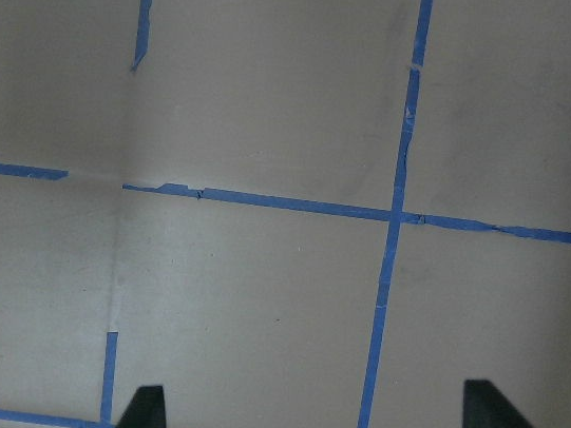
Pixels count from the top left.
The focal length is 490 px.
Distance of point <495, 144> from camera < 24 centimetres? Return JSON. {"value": false}
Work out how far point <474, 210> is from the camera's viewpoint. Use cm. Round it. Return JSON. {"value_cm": 45}
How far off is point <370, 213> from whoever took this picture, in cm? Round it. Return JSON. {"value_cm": 45}
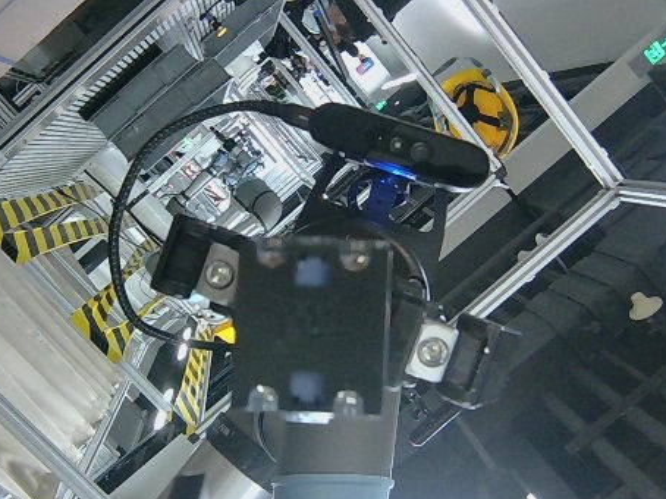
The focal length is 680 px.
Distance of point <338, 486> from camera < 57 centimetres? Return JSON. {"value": true}
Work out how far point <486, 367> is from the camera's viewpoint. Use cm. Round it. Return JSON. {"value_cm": 23}
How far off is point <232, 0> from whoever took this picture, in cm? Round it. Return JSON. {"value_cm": 222}
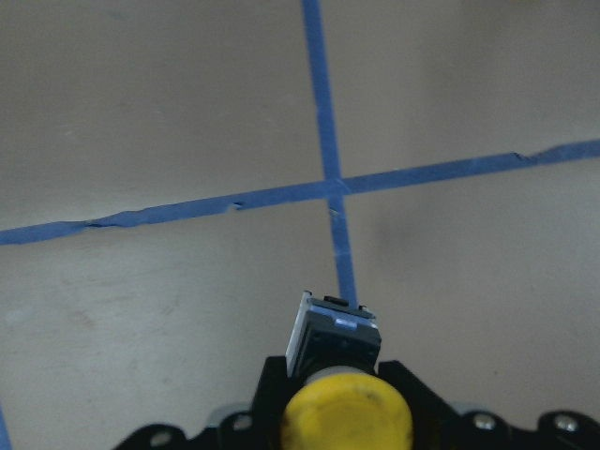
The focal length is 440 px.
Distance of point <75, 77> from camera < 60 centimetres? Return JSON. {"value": true}
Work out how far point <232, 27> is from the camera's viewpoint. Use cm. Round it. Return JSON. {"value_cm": 25}
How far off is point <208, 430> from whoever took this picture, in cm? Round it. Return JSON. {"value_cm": 11}
